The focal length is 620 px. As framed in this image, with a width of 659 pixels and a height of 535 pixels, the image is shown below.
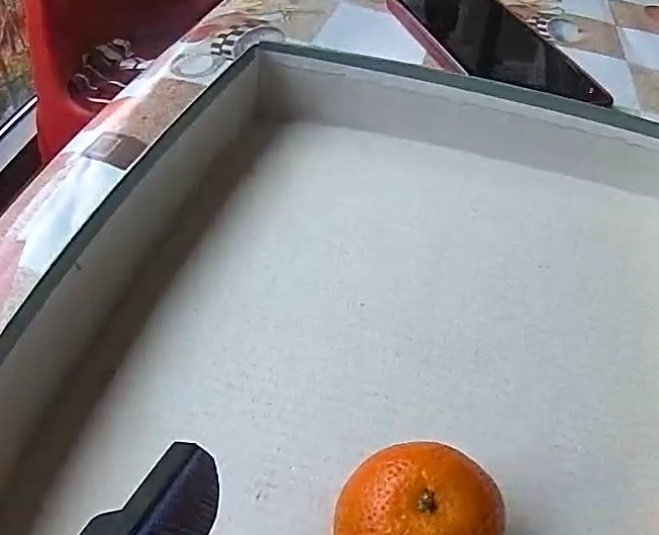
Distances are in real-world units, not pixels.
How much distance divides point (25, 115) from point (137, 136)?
0.894 meters

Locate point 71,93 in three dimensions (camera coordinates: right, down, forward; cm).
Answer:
(-36.9, -23.8, 80.0)

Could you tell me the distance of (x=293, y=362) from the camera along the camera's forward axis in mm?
185

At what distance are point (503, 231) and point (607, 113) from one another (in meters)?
0.071

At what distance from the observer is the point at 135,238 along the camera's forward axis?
205mm

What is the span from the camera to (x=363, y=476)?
0.127 m

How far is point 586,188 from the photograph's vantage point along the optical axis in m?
0.251

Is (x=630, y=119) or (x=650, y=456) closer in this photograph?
(x=650, y=456)

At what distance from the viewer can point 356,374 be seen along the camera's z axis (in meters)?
0.182

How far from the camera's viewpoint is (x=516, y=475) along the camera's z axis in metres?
0.157

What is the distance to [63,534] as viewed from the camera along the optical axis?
143 mm

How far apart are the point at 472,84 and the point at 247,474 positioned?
18.0 cm

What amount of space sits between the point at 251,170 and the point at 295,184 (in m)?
0.021

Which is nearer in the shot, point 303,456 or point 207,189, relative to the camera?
point 303,456

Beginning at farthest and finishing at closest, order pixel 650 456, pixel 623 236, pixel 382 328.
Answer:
pixel 623 236, pixel 382 328, pixel 650 456

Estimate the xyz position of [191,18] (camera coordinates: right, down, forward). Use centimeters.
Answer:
(-23.6, -39.8, 94.4)

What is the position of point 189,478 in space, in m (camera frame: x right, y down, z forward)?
(-0.024, 0.034, 0.098)

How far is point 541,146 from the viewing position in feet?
0.832

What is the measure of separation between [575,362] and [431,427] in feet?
0.177

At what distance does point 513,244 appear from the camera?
223 millimetres

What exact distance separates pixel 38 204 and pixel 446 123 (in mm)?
175

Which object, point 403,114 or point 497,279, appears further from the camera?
point 403,114

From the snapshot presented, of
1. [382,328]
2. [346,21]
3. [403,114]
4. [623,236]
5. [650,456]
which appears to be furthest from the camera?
[346,21]
